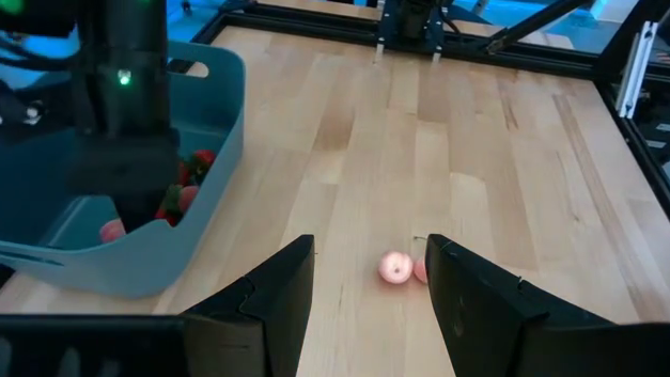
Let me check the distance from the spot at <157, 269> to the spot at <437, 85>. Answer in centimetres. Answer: 50.7
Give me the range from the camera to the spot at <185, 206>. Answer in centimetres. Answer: 36.7
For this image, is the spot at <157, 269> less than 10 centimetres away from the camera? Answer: no
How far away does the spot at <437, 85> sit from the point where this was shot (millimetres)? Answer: 594
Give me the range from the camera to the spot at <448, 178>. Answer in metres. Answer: 0.453
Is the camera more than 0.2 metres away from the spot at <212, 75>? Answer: yes
